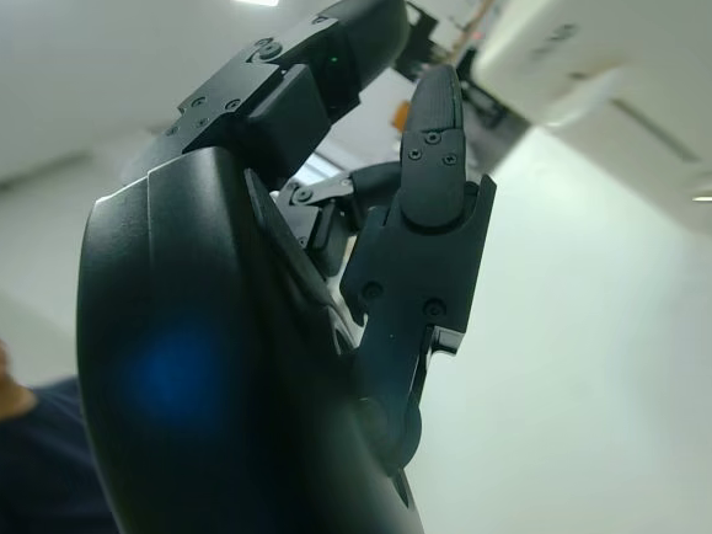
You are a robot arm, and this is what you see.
Input: Of the two, the spot at (656,110) and the spot at (600,1), which is closest to the camera? Format: JSON
Output: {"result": "spot at (600,1)"}
Input: What is the depth value of the spot at (660,325) in cm? Format: JSON
Output: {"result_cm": 21.2}
Input: Checking: how far is the spot at (685,384) from my camera right now in cm? Format: JSON
Output: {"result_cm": 18.4}
Input: Identify the one closer to the camera: the spot at (653,414) or the spot at (635,3). Format: JSON
Output: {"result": "spot at (635,3)"}
Input: Does the spot at (635,239) sit beyond the 50 cm mark from the camera? Format: JSON
Output: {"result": false}
